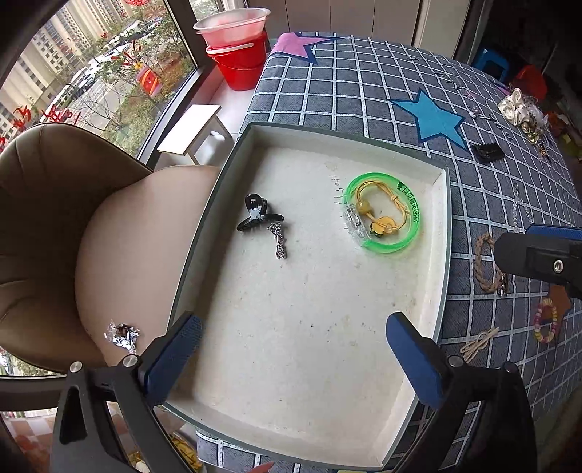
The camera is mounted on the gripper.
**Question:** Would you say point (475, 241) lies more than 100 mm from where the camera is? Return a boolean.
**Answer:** True

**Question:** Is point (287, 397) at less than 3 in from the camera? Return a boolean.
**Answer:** False

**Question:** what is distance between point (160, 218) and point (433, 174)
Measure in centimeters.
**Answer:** 43.7

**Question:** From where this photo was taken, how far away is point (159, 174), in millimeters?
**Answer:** 406

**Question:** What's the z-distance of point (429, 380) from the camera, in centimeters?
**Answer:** 6.1

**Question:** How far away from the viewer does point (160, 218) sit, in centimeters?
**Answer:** 37.1

